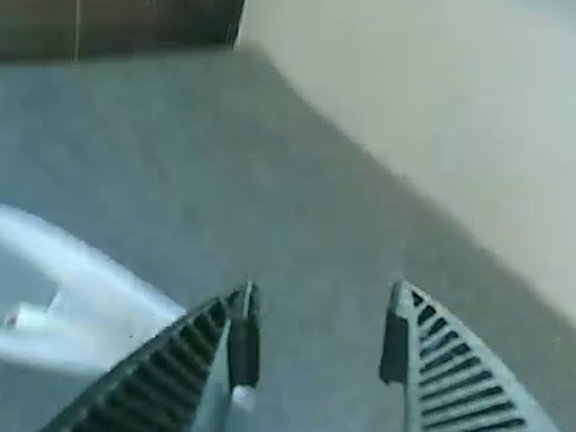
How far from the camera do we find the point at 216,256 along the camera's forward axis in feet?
1.558

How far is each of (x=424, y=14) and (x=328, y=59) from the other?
13.5 cm

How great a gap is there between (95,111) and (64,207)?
14.1 centimetres

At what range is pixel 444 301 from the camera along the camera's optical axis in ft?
1.610

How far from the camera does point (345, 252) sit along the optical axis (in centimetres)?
51.0

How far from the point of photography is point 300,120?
25.84 inches

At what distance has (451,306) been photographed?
49.0 centimetres

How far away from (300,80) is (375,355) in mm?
361

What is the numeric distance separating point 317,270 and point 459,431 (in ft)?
1.309

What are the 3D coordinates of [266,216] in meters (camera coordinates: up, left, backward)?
(0.000, 0.017, -0.523)

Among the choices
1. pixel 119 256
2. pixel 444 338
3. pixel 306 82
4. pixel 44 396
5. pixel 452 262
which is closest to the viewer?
pixel 444 338

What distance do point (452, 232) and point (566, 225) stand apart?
10.1cm

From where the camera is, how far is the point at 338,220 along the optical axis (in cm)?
54.1

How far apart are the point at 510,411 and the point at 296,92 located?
63.2 cm

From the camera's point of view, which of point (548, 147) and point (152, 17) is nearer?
point (548, 147)

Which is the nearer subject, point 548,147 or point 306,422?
point 306,422

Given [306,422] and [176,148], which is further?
[176,148]

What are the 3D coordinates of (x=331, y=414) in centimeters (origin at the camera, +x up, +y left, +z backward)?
(-12.1, -2.7, -39.4)

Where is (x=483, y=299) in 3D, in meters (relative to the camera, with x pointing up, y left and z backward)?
(-0.066, -0.155, -0.504)

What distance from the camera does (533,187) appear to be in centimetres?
50.2

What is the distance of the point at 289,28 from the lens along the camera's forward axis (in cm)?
69.0

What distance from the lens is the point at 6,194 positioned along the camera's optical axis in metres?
0.475

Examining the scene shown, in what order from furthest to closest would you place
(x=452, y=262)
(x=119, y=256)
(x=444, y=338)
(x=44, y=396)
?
(x=452, y=262) > (x=119, y=256) > (x=44, y=396) > (x=444, y=338)
